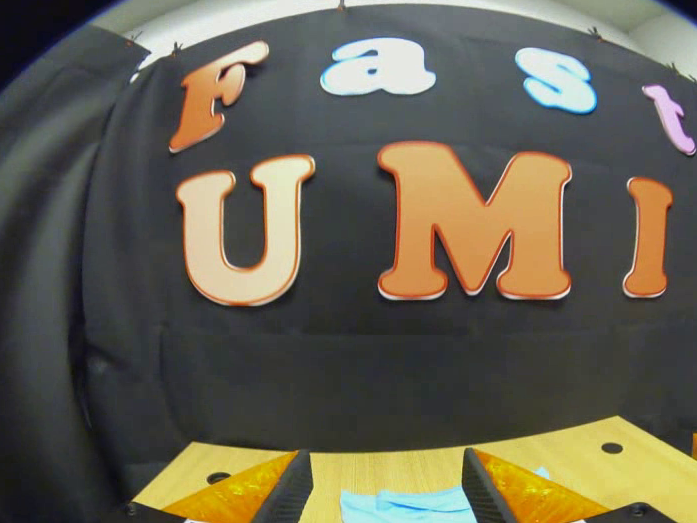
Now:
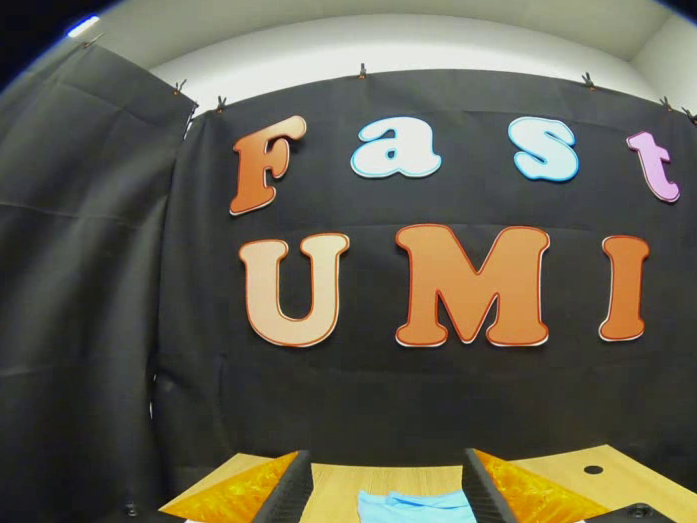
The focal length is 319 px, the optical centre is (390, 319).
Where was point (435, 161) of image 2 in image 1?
[429, 78]
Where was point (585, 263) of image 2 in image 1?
[609, 204]
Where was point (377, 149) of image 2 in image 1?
[355, 67]
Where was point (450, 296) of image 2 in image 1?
[450, 232]
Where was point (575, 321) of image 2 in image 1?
[598, 271]
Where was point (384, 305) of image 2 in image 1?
[361, 246]
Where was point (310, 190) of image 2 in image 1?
[268, 114]
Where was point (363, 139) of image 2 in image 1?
[337, 58]
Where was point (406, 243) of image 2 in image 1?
[392, 164]
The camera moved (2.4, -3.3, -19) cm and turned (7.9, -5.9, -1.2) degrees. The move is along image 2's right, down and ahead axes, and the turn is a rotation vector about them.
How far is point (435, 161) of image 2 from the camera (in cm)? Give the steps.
Same point in image 1: (429, 78)
Lens distortion: too large to triangulate
Depth ≈ 73.4 cm
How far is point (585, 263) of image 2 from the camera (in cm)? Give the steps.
Same point in image 1: (609, 204)
Lens distortion: too large to triangulate
Depth ≈ 68.7 cm
